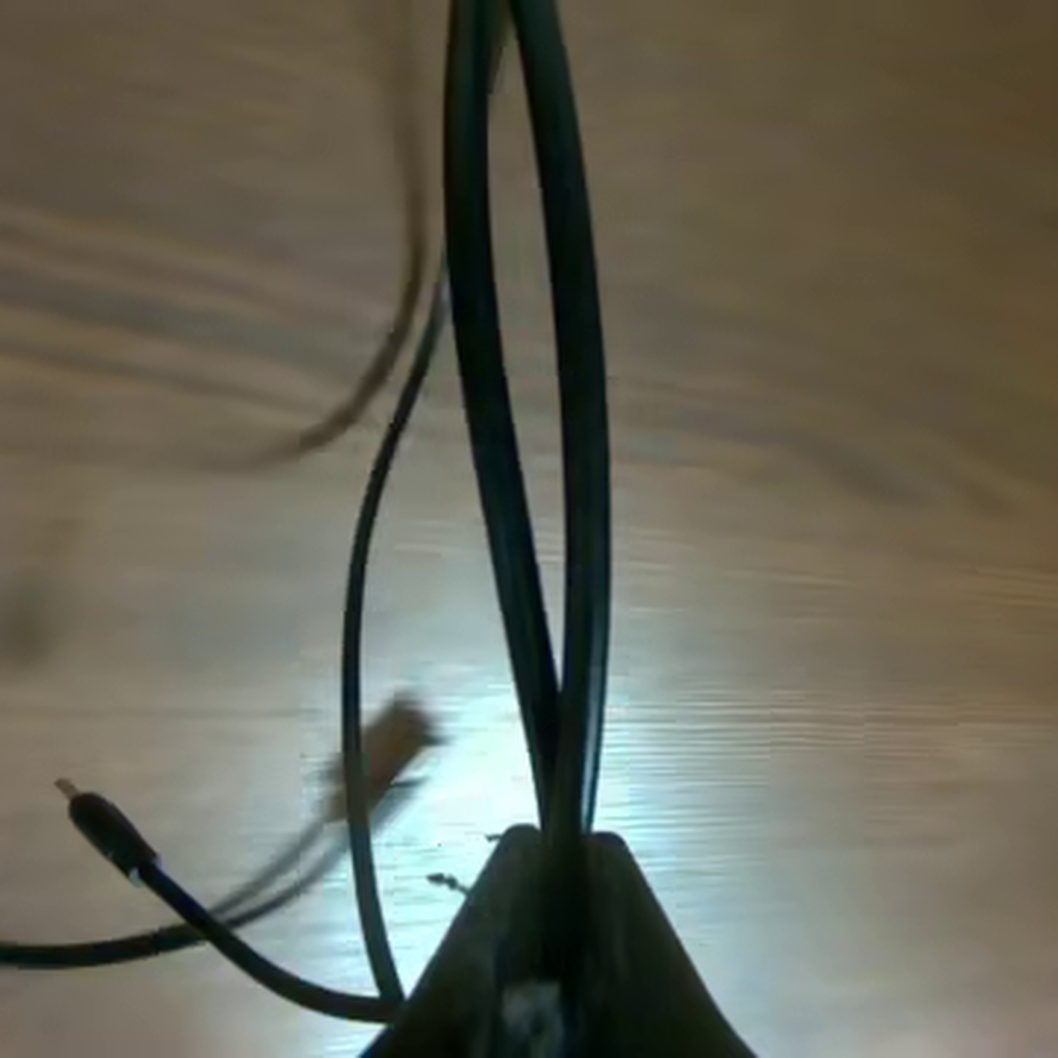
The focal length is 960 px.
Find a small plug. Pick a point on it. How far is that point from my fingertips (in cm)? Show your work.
Where the fingertips would meet: at (571, 876), depth ≈ 9.5 cm
Small plug: at (95, 818), depth ≈ 21.1 cm
Forward = object depth - fingertip depth = 21.1 - 9.5 = 11.6 cm
Right of the fingertips ≈ -10.6 cm
Down from the fingertips ≈ 3.0 cm
Total distance = sqrt(forward^2 + right^2 + down^2) = sqrt(11.6^2 + (-10.6)^2 + 3.0^2) = 16.0 cm
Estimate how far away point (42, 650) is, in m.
0.199
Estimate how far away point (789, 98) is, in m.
0.229
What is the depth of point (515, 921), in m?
0.072
